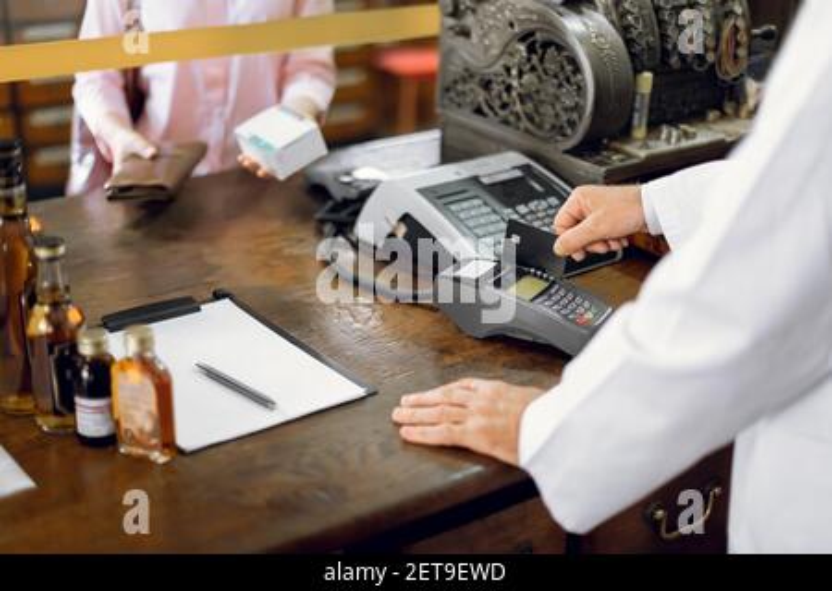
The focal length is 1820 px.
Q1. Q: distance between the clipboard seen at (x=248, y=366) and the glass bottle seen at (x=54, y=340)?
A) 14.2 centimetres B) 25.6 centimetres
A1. B

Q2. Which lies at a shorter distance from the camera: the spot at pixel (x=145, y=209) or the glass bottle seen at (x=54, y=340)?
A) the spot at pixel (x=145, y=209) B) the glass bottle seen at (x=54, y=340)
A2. B

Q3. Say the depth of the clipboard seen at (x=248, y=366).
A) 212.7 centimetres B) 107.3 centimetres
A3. A

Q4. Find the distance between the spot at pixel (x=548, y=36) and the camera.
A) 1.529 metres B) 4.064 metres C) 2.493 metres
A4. C

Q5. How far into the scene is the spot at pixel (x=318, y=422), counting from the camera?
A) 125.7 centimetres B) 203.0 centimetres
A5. B

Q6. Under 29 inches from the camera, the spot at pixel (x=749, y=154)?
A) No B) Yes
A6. A

